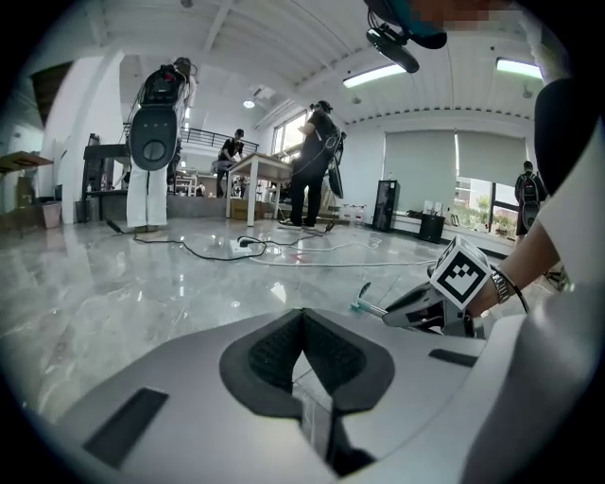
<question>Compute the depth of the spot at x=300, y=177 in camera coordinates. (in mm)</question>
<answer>1517 millimetres</answer>
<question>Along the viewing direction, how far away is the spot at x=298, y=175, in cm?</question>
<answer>151.6 centimetres</answer>
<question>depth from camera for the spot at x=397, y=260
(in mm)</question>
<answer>809 millimetres</answer>
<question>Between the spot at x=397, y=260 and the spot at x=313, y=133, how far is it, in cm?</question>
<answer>155.0 centimetres</answer>
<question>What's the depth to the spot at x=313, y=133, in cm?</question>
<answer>139.3 centimetres</answer>
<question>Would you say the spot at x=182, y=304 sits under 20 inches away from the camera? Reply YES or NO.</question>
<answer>YES</answer>
